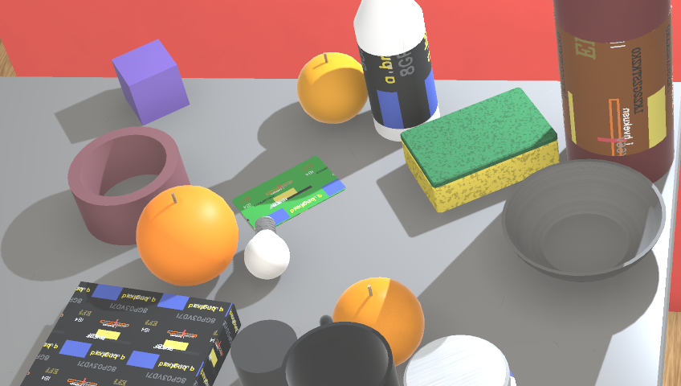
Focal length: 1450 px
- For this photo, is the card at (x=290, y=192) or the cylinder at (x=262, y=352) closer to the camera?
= cylinder
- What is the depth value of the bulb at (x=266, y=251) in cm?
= 115
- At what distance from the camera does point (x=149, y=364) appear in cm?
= 110
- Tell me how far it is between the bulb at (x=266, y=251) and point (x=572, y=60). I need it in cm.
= 28
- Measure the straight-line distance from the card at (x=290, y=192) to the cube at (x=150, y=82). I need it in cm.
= 18
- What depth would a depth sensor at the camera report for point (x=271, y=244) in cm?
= 115
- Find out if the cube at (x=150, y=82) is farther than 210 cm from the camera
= No.
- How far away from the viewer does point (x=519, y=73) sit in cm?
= 173
